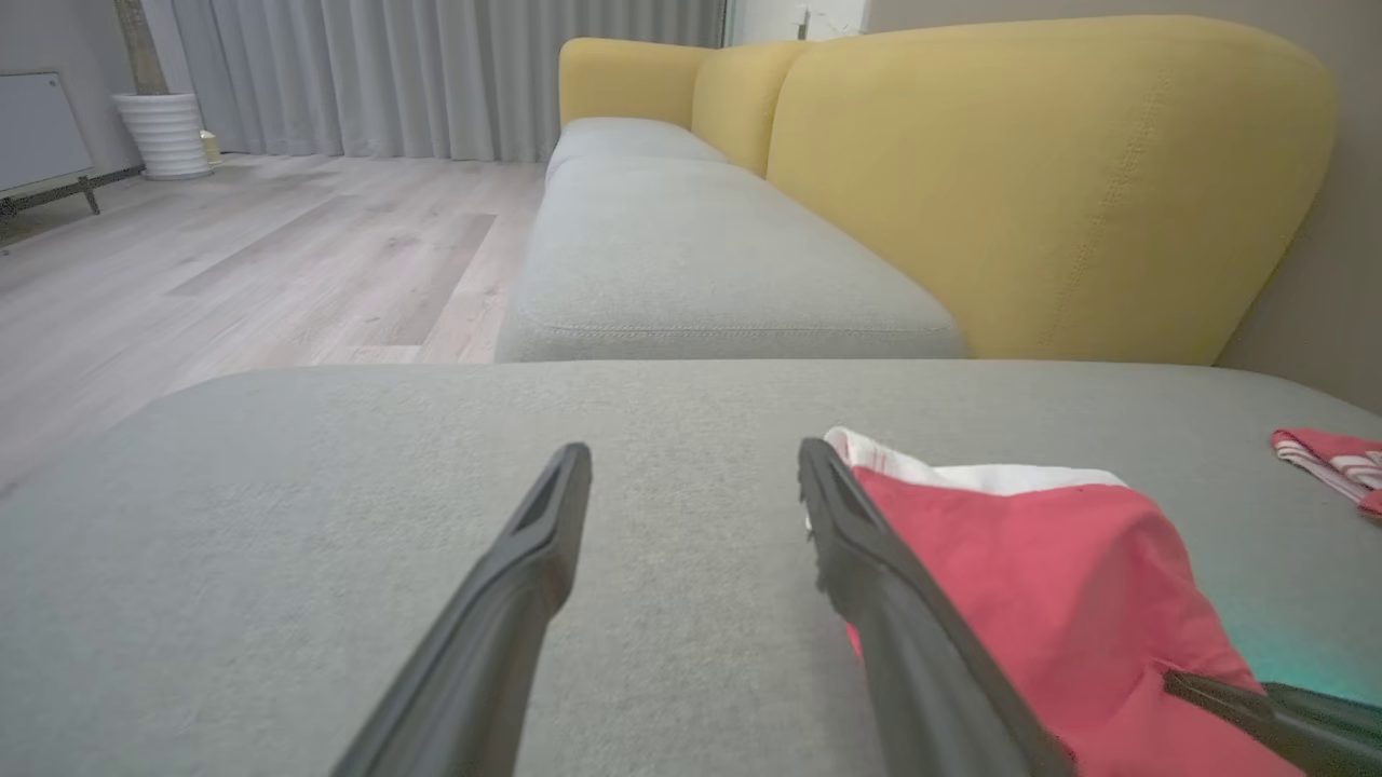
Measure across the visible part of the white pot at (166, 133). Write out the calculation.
Actual size ≈ 28.4 cm
Endpoints: (135, 140), (200, 126)
Size in the image = √((200 − 135)² + (140 − 126)²) = 66 px
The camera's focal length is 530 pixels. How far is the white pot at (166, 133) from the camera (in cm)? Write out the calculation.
Depth = focal length × actual size ÷ size in the image = 530 × 28.4 ÷ 66 = 228.1 cm
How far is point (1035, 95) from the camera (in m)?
0.596
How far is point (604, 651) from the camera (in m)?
0.196
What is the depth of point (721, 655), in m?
0.198
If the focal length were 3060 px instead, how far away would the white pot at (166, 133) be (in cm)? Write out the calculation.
Depth = focal length × actual size ÷ size in the image = 3060 × 28.4 ÷ 66 = 1316.7 cm
